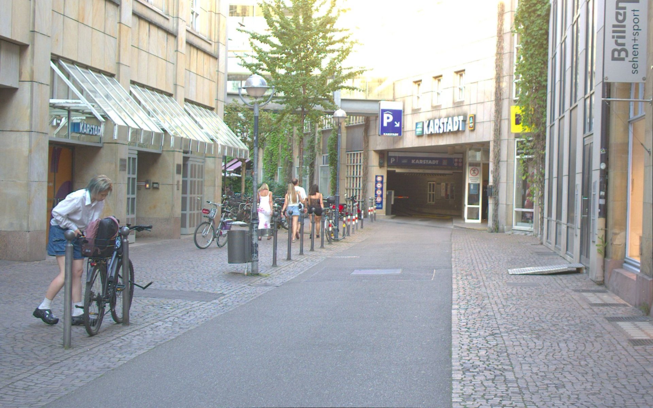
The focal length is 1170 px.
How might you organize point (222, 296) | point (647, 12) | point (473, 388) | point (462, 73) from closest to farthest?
point (473, 388)
point (647, 12)
point (222, 296)
point (462, 73)

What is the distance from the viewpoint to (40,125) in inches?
826

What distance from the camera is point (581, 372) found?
31.6ft

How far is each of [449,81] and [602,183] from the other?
29109 millimetres

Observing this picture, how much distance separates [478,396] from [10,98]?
576 inches

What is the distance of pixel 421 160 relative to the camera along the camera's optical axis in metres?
55.4

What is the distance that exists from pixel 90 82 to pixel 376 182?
3407 centimetres

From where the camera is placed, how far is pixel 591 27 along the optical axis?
71.3ft

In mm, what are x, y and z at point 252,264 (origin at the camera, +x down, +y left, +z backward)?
(1130, 1268, -20711)

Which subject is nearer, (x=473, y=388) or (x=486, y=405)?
(x=486, y=405)

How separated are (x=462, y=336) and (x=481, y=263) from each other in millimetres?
11557

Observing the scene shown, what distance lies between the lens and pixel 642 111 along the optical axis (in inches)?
679

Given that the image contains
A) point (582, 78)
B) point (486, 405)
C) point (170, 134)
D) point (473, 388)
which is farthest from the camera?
point (170, 134)

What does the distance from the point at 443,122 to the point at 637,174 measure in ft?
98.2

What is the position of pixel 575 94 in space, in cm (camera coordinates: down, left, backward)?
(-227, -542, -2512)

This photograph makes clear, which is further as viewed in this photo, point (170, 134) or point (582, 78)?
point (170, 134)

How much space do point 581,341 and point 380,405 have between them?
4029 mm

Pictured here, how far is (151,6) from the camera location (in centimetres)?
2811

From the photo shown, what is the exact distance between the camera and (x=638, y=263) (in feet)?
56.9

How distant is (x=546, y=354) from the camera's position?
10622 mm

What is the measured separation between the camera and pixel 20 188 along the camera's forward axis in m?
21.1

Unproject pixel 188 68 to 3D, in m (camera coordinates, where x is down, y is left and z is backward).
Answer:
(-3.53, 3.65, -31.42)

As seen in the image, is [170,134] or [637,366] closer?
[637,366]
